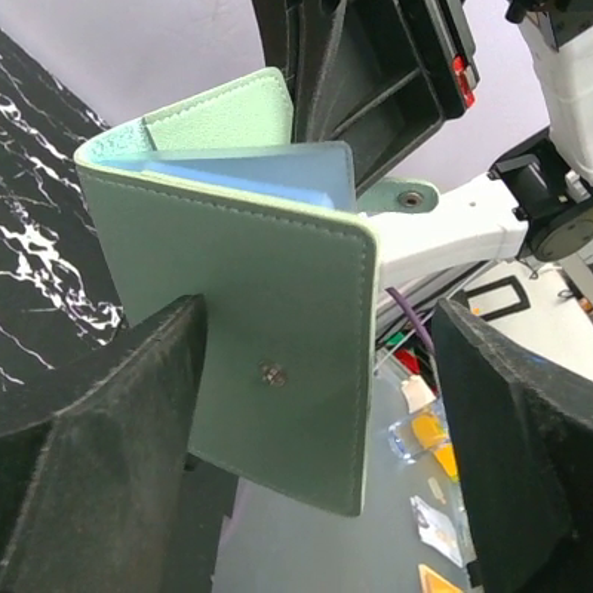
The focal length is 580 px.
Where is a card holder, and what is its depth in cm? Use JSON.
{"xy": [282, 267], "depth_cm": 12.4}
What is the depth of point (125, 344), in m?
0.106
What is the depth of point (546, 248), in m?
0.494
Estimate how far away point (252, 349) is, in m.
0.140
